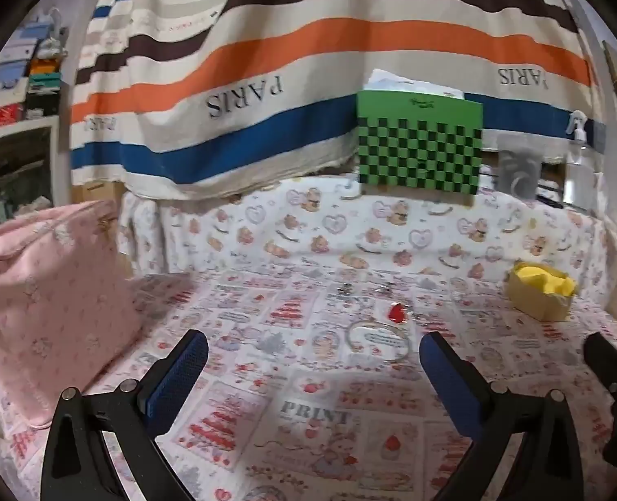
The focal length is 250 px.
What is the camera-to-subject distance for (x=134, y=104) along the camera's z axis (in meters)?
0.294

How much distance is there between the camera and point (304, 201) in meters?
0.354

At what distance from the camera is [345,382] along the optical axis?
17.0 cm

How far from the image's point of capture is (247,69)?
28.7 cm

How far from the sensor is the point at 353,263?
367mm

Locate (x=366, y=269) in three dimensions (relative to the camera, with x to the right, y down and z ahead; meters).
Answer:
(0.086, 0.028, 0.365)

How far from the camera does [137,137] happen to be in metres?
0.327

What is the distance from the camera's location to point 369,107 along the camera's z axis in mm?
268

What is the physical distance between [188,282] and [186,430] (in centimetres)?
26.4

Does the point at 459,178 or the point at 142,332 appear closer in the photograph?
the point at 142,332

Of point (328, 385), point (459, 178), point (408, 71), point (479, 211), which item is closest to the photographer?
point (328, 385)

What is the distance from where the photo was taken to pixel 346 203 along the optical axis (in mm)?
338

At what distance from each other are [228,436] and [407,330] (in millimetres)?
191

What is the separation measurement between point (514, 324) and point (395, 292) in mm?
166

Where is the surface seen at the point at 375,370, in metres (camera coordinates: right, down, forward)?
(0.054, 0.096, 0.180)

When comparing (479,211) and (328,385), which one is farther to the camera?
(479,211)

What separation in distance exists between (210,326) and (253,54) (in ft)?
1.220

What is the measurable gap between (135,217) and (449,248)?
1.864 ft

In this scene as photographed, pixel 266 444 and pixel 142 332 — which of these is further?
pixel 142 332

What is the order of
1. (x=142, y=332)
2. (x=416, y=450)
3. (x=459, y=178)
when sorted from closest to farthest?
(x=416, y=450) < (x=142, y=332) < (x=459, y=178)

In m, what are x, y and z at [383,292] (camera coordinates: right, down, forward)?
(0.096, 0.053, 0.308)

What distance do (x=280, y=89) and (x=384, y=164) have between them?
17.9 cm

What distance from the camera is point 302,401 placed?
0.510 ft
